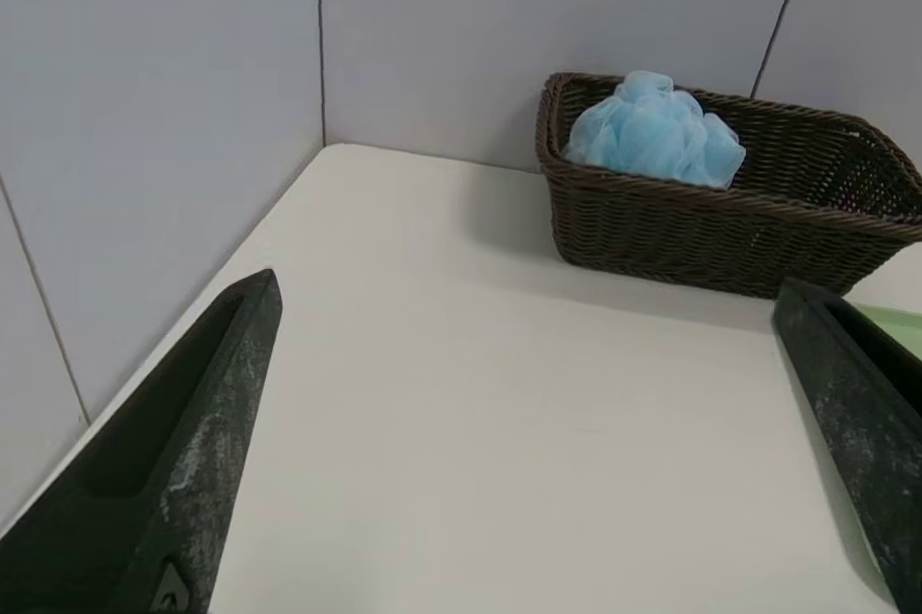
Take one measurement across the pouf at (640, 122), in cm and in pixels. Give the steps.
Physical size: about 11.9 cm
Endpoints: (582, 111), (740, 143)
Size in the image = sqrt((740 - 582)^2 + (143 - 111)^2) = 161 px
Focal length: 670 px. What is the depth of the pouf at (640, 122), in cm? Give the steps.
Distance = focal length * physical size / size in the image = 670 * 11.9 / 161 = 49.5 cm
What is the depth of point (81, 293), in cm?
34.7
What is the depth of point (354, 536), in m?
0.329
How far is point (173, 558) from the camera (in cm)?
7.6
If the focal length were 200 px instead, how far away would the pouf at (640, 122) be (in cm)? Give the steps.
Distance = focal length * physical size / size in the image = 200 * 11.9 / 161 = 14.8 cm
